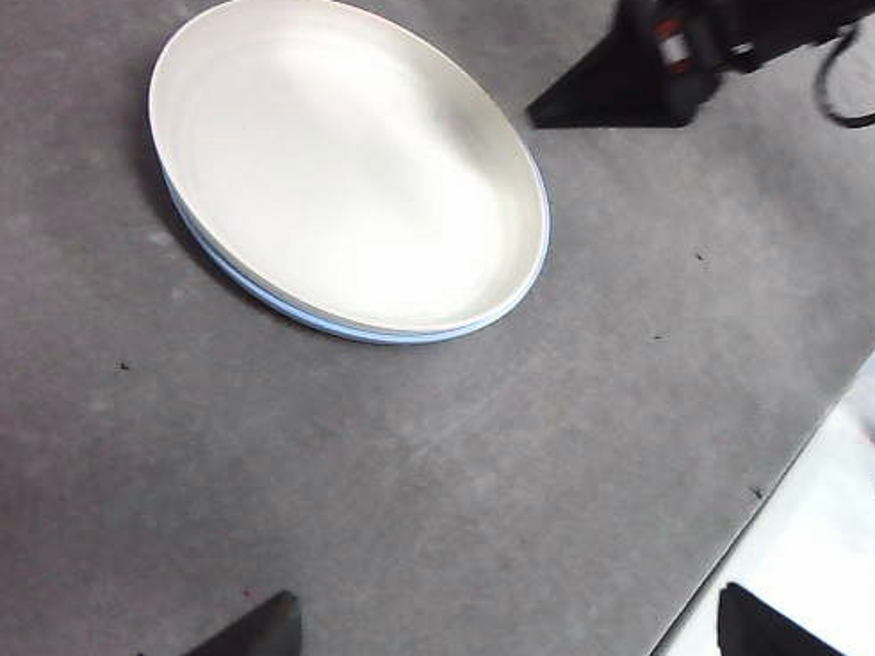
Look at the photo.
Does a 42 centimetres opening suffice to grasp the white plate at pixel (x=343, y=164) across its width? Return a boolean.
True
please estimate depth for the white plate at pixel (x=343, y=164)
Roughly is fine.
44 centimetres.
